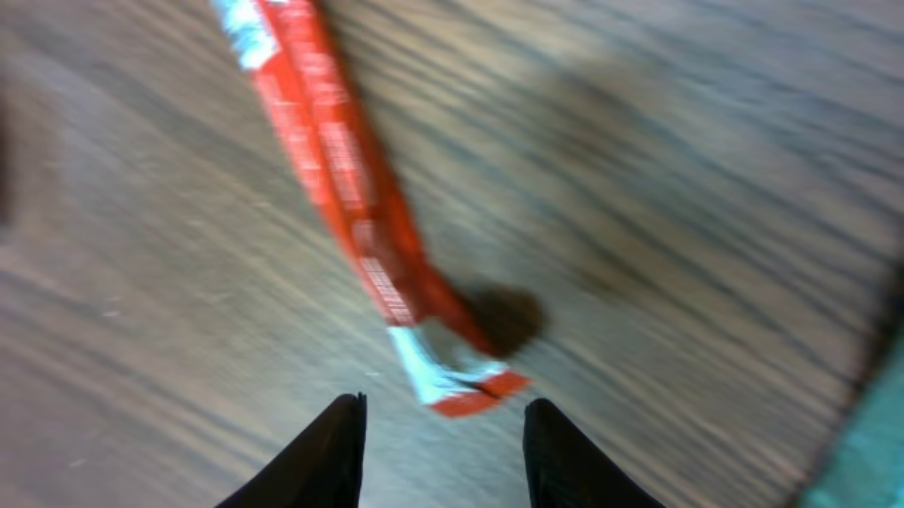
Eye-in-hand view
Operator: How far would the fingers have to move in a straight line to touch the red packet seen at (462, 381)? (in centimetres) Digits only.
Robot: 2.3
